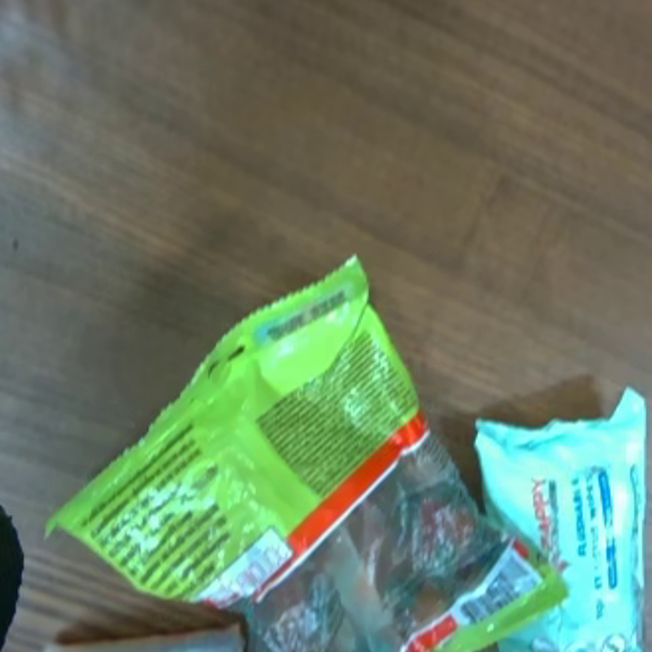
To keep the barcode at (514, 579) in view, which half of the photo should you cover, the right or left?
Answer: Left
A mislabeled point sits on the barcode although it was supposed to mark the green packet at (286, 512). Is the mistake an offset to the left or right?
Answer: Right
